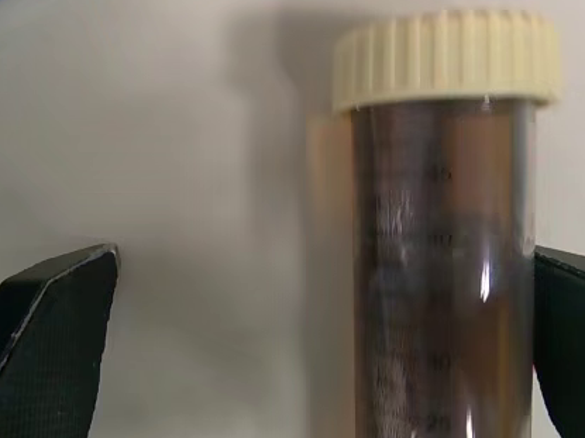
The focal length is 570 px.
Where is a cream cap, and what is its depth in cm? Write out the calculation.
Pixel: (447, 54)
Edges: (336, 62), (558, 54)
Size in the image = √((558 − 336)² + (62 − 54)²) = 222 px
True size ≈ 3.2 cm
Distance = focal length × true size / size in the image = 570 × 3.2 / 222 = 8.2 cm
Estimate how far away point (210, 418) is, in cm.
10.6
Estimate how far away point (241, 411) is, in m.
0.107
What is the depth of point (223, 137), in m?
0.106
